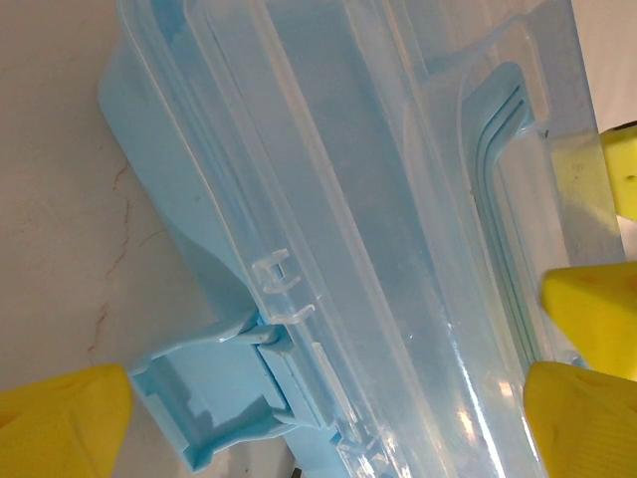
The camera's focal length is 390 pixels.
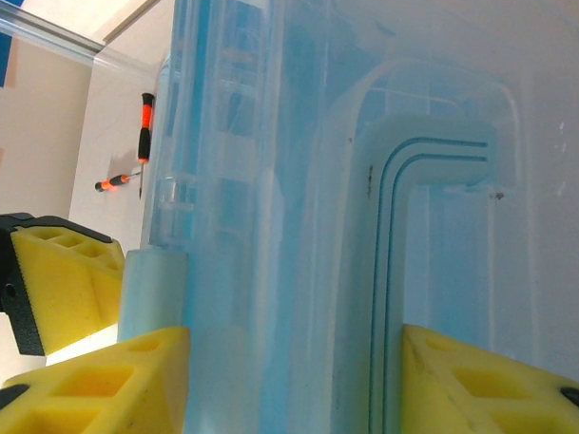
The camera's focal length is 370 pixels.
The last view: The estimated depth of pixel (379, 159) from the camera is 9.9 cm.
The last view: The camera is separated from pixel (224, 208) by 11.0 cm.
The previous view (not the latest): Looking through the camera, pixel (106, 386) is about 8.6 cm away.
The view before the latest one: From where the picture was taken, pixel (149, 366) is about 14.8 cm away.
